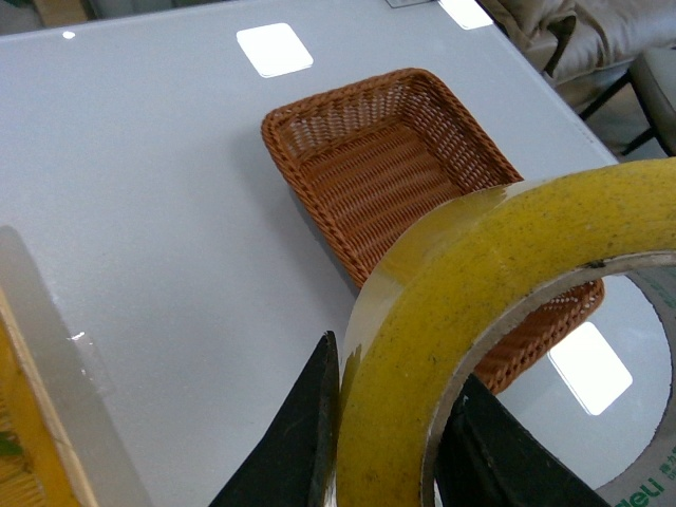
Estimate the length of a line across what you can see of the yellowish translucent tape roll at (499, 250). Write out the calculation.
True size: about 6.7 cm
Opposite edges: (338, 448), (625, 163)
Size in pixels = sqrt((625 - 338)^2 + (448 - 163)^2) = 404 px
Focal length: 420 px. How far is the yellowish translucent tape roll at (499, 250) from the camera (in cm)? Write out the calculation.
Depth = focal length * true size / size in pixels = 420 * 6.7 / 404 = 7.0 cm
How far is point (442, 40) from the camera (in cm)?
67.8
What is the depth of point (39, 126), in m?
0.444
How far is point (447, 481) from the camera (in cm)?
7.8
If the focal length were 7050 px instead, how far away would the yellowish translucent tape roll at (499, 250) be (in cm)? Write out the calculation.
Depth = focal length * true size / size in pixels = 7050 * 6.7 / 404 = 116.9 cm
